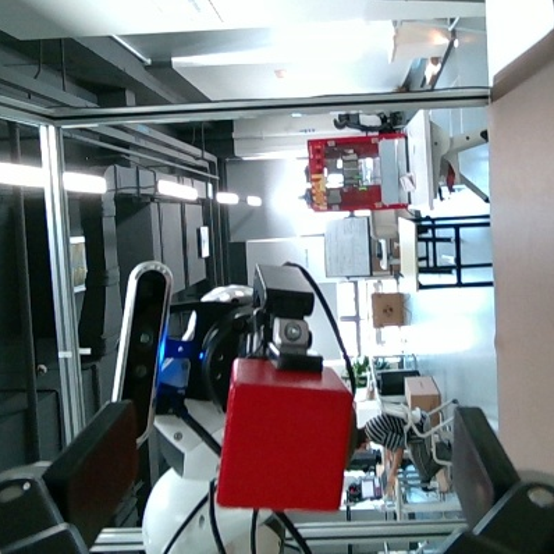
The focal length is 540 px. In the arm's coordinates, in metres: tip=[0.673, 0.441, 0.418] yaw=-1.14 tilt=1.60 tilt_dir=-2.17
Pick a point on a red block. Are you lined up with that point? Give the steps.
Red block: at (290, 418)
Where the gripper would land if lowered straight down: right of the picture
Offset right in the picture ≈ 0.098 m (measured parallel to the ground, though from here the point appears left of the landing spot)
Offset up in the picture ≈ -0.063 m
Picture right, in the arm's axes = (cos(yaw), sin(yaw)) = (cos(-1.14), sin(-1.14)) = (0.418, -0.909)
Picture up, in the arm's axes = (-sin(yaw), cos(yaw)) = (0.909, 0.418)
Move = offset right × picture right + offset up × picture up = 0.098 × (0.418, -0.909) + (-0.063) × (0.909, 0.418) = (-0.016, -0.115) m
New position = tip + move = (0.673, 0.441) + (-0.016, -0.115) = (0.657, 0.326) m
Distance to move = √((-0.016)² + (-0.115)²) = 0.116 m
Lined up (within 0.02 m)? 0.116 ≥ 0.02, so no
